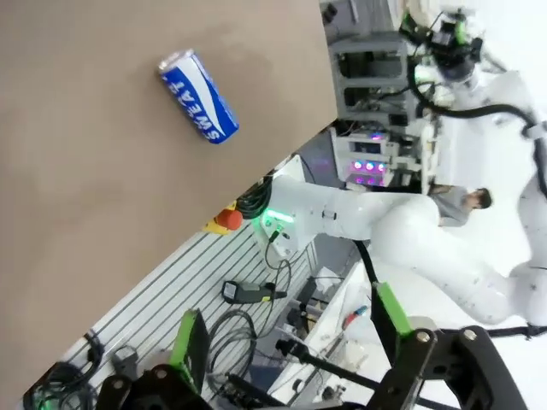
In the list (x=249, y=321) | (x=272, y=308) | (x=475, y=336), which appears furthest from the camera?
(x=272, y=308)

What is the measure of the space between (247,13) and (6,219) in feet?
1.560

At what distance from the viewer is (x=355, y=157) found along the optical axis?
8.578 ft

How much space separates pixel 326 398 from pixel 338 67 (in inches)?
87.84

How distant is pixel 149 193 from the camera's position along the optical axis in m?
0.385

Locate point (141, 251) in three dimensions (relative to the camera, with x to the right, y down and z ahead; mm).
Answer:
(-176, 56, 386)

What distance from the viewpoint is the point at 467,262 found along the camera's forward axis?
1.650 ft

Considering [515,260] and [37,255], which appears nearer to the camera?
[37,255]

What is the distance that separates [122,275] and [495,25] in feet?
12.408

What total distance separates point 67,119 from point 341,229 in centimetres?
55.6

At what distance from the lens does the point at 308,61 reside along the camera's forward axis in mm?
630

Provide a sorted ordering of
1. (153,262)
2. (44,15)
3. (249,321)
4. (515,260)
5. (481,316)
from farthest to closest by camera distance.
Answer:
1. (515,260)
2. (249,321)
3. (481,316)
4. (153,262)
5. (44,15)

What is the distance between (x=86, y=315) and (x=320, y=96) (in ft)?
2.103

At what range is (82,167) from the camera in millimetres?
304

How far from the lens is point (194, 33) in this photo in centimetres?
38.6

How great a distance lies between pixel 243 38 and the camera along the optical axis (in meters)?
0.464

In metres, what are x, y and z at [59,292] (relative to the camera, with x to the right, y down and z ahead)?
(-0.252, 0.097, 0.294)

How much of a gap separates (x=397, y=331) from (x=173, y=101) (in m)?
0.389

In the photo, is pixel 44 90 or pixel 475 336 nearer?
pixel 475 336

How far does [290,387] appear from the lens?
81.7 centimetres

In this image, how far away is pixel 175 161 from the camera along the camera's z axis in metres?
0.409

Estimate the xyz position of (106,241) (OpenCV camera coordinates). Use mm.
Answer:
(-205, 39, 342)

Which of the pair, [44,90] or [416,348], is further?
[44,90]
